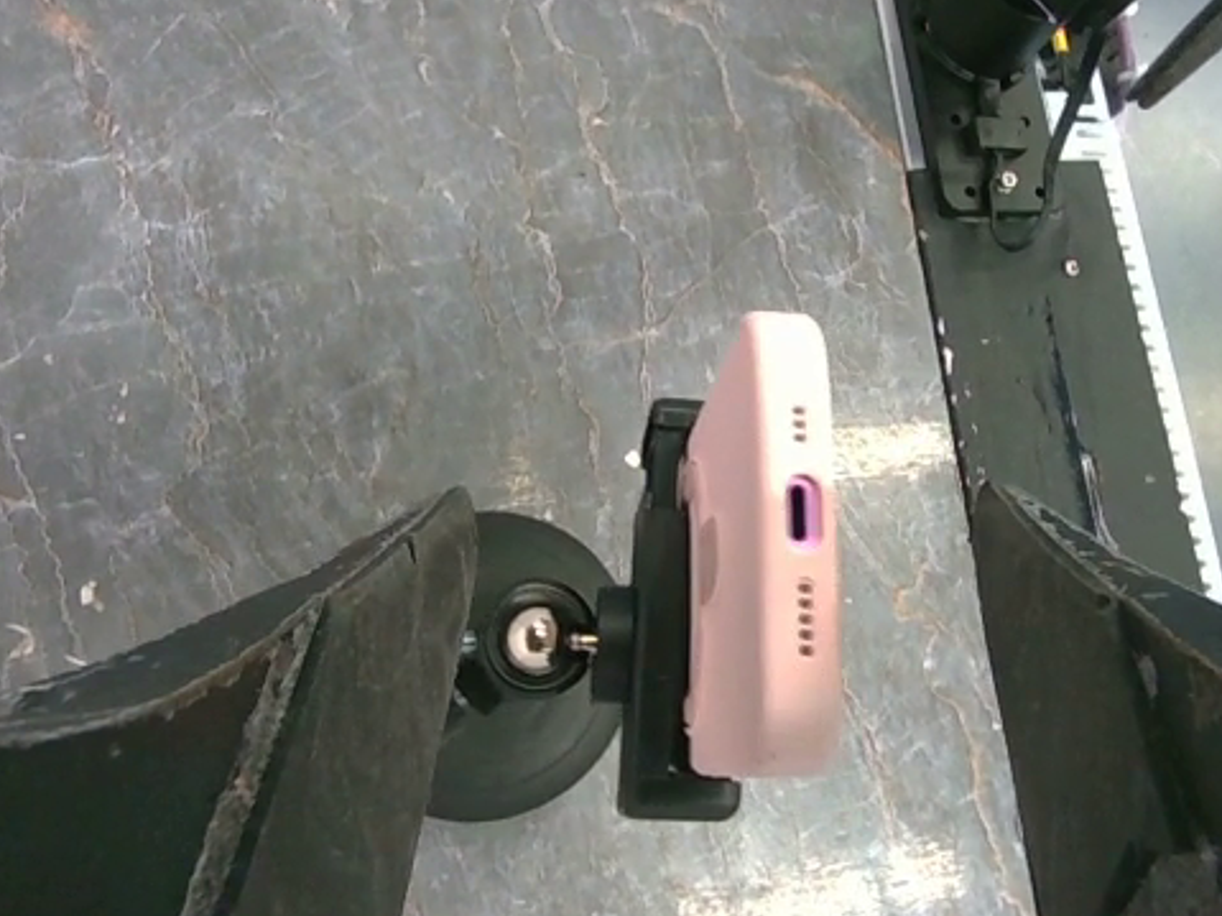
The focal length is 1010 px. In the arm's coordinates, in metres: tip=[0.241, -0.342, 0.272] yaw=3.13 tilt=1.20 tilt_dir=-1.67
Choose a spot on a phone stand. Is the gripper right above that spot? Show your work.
Phone stand: pixel (570, 651)
Going straight down, the gripper lands at: (658, 566)
Gap right in the picture ≈ -0.015 m
Gap up in the picture ≈ -0.016 m
Picture right, in the arm's axes = (cos(yaw), sin(yaw)) = (cos(3.13), sin(3.13)) = (-1.000, 0.012)
Picture up, in the arm's axes = (-sin(yaw), cos(yaw)) = (-0.012, -1.000)
Move = gap right * picture right + gap up * picture up = -0.015 * (-1.000, 0.012) + (-0.016) * (-0.012, -1.000) = (0.015, 0.016) m
Target = tip + move = (0.241, -0.342) + (0.015, 0.016) = (0.256, -0.326) m
Distance to move = sqrt(0.015^2 + 0.016^2) = 0.022 m
Lined up (within 0.02 m)? 0.022 >= 0.02, so no
